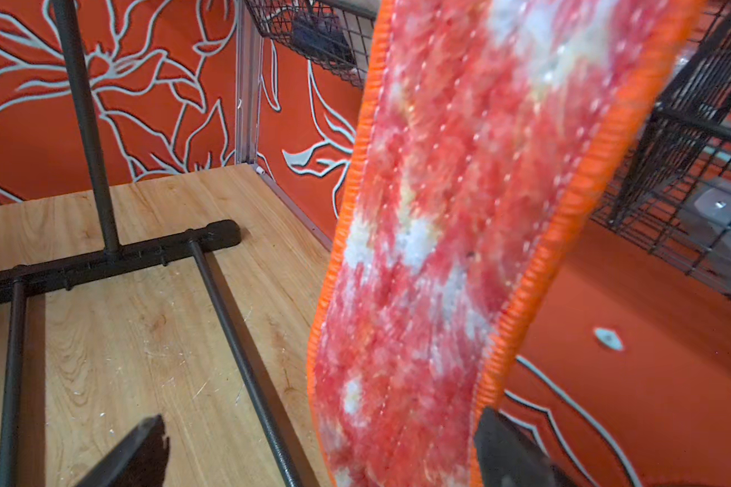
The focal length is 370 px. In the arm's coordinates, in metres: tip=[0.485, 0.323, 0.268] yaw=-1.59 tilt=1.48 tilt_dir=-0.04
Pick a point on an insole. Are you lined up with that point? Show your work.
Insole: at (529, 40)
Going straight down, the gripper lands: below the image
Error right in the image: about 0.041 m
Error up in the image: about 0.056 m
Image right, in the arm's axes = (cos(yaw), sin(yaw)) = (cos(-1.59), sin(-1.59)) = (-0.019, -1.000)
Image up, in the arm's axes = (-sin(yaw), cos(yaw)) = (1.000, -0.019)
Move = error right * image right + error up * image up = 0.041 * (-0.019, -1.000) + 0.056 * (1.000, -0.019) = (0.055, -0.042) m
Goal = tip + move = (0.485, 0.323) + (0.055, -0.042) = (0.540, 0.281) m
Length of the move = sqrt(0.055^2 + (-0.042)^2) = 0.069 m
Lined up (within 0.02 m)? 0.069 >= 0.02, so no
